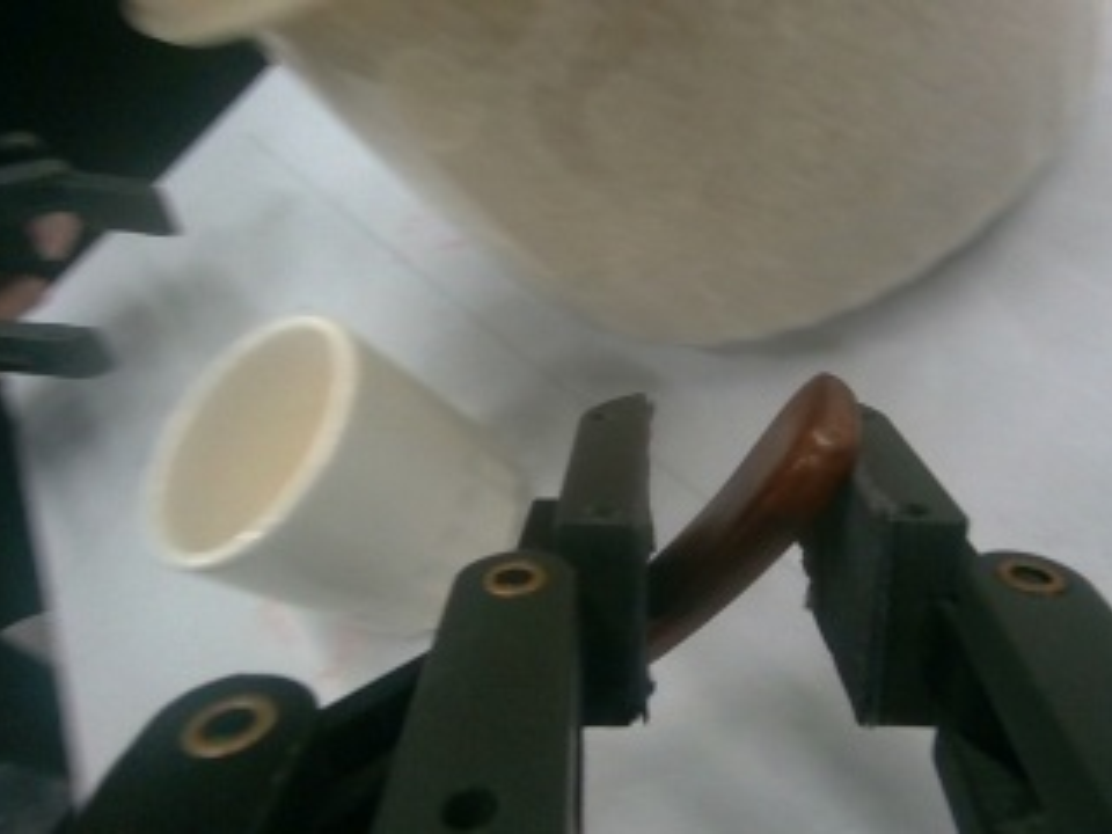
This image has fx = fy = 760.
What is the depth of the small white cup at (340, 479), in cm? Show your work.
True size ~ 5.8 cm
Edge pixels: (258, 593), (414, 380)
Apparent size = sqrt((414 - 258)**2 + (593 - 380)**2) = 264 px
Depth = focal length * true size / apparent size = 760 * 5.8 / 264 = 16.7 cm
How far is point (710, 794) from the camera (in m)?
0.154
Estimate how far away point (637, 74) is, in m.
0.112
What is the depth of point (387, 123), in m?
0.132
